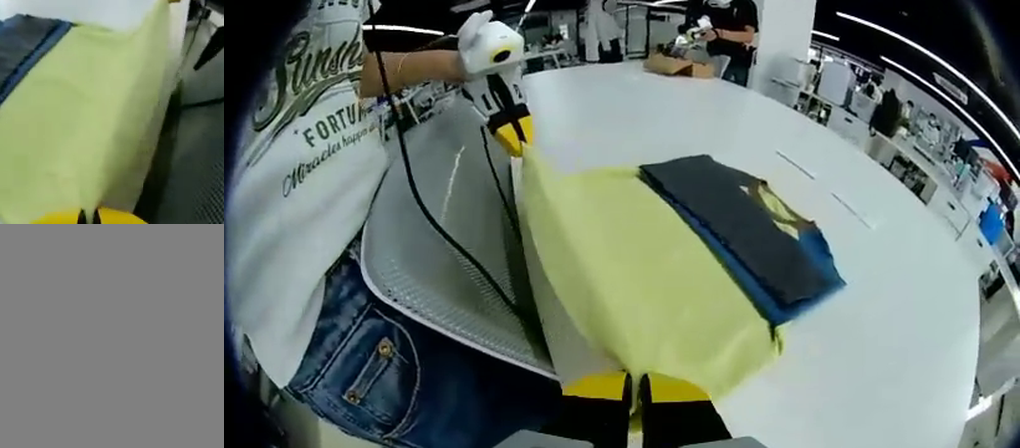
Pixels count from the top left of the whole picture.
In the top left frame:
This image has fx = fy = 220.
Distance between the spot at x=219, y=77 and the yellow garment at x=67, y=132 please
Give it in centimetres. 18.6 centimetres
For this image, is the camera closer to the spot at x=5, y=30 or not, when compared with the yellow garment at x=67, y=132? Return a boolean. False
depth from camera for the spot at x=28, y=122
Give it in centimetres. 24.8 centimetres
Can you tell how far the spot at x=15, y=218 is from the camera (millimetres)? 179 millimetres
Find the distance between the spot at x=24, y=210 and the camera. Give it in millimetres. 185 millimetres
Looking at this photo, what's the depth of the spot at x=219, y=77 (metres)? 0.225 metres
